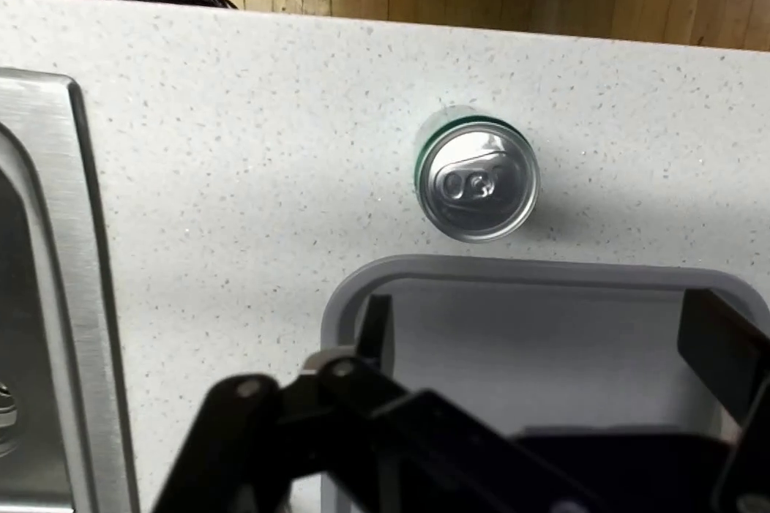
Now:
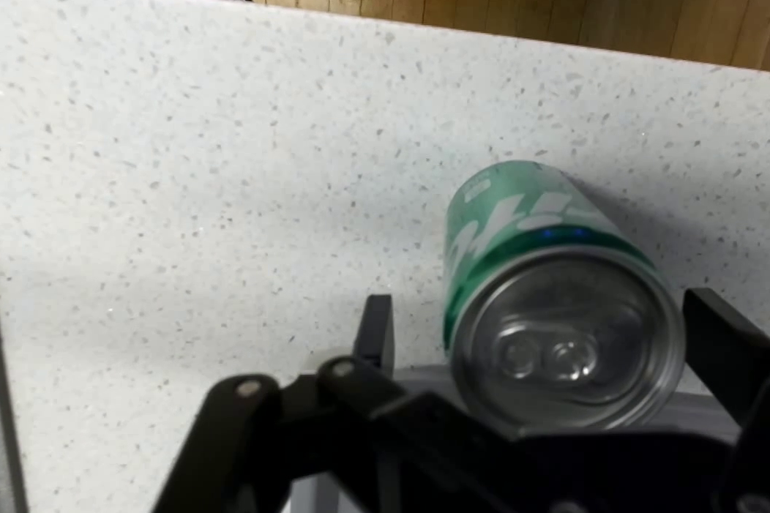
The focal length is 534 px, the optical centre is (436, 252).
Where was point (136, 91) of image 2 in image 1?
[205, 74]
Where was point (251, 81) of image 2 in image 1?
[281, 64]
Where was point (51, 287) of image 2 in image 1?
[145, 216]
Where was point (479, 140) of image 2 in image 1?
[432, 94]
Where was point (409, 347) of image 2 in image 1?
[396, 242]
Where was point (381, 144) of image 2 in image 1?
[368, 101]
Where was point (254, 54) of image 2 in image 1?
[282, 46]
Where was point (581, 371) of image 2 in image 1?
[487, 194]
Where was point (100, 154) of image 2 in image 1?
[180, 119]
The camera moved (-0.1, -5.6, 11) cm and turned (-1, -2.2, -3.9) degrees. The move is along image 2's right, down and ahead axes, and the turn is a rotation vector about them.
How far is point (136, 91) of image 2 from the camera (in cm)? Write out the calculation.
Same point in image 1: (205, 74)
Lens distortion: small
Without the rotation = (205, 74) rotated by (1, 2.2, 3.9) degrees = (240, 52)
Parallax in x = 240 - 136 = 104 px
Pixels from centre = 240 - 436 = -196 px
Depth = (focal length · move right - pixels from centre · move ahead) / parallax = (534 · (-0.1) - (-196) · 11) / 104 = (-53.4 - (-2156)) / 104 = 2102.6 / 104 = 20.2 cm
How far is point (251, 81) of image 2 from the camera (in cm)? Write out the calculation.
Same point in image 1: (281, 64)
Lens distortion: small
Without the rotation = (281, 64) rotated by (1, 2.2, 3.9) degrees = (315, 46)
Parallax in x = 315 - 251 = 64 px
Pixels from centre = 315 - 436 = -121 px
Depth = (focal length · move right - pixels from centre · move ahead) / parallax = (534 · (-0.1) - (-121) · 11) / 64 = (-53.4 - (-1331)) / 64 = 1277.6 / 64 = 20.0 cm
